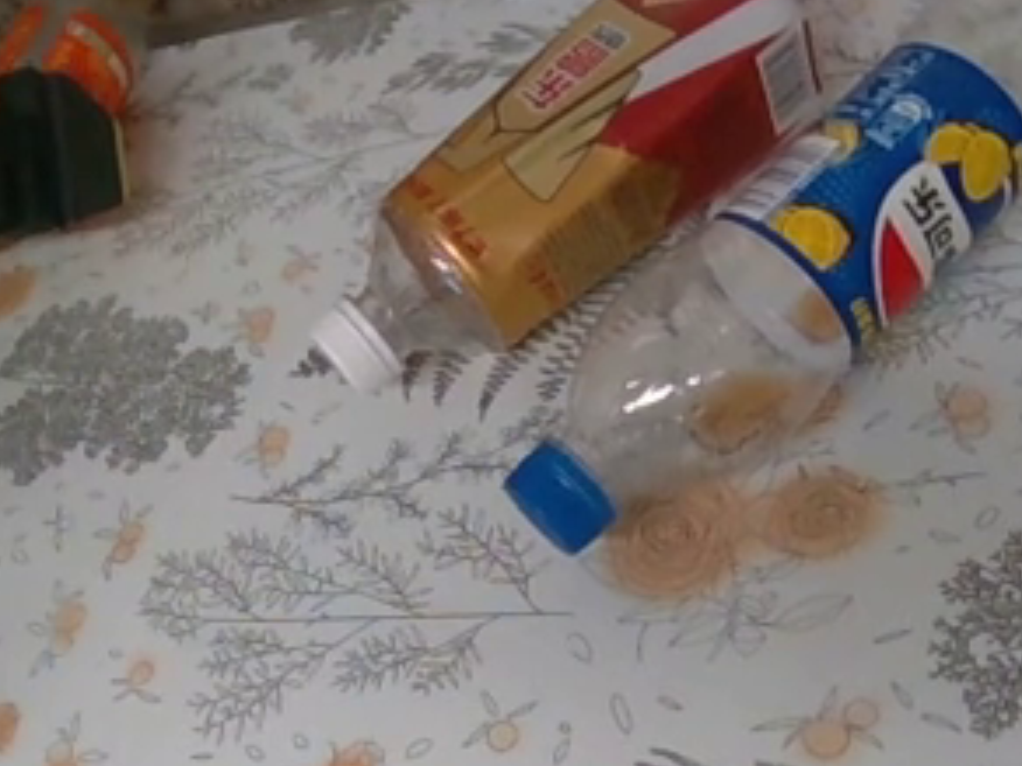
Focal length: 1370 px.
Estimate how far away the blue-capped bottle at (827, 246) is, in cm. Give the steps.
True size ≈ 5.3 cm
Endpoints: (759, 178), (895, 314)
Apparent size = √((895 − 759)² + (314 − 178)²) = 192 px
Distance = focal length × true size ÷ apparent size = 1370 × 5.3 ÷ 192 = 37.8 cm
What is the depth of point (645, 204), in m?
0.43
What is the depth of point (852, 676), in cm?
36.1
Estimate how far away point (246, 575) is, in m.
0.46
